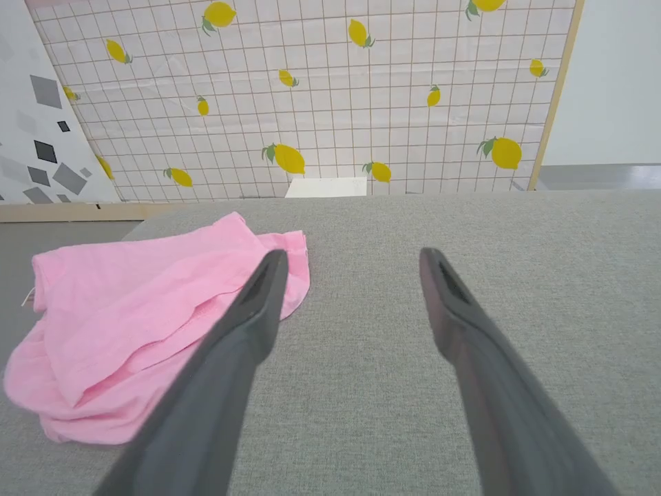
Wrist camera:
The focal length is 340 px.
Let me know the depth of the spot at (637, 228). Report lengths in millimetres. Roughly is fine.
Relative to the camera, the spot at (637, 228) sits at a depth of 338 mm.
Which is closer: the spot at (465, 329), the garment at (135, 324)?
For the spot at (465, 329) versus the garment at (135, 324), closer to the camera is the spot at (465, 329).
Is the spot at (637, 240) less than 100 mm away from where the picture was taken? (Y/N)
N.
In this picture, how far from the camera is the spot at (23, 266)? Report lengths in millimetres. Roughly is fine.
The depth at the spot at (23, 266) is 1008 mm.
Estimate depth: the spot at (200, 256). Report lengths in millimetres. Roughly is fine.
The camera is separated from the spot at (200, 256) by 275 mm.
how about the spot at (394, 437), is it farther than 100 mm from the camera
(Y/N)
Y.
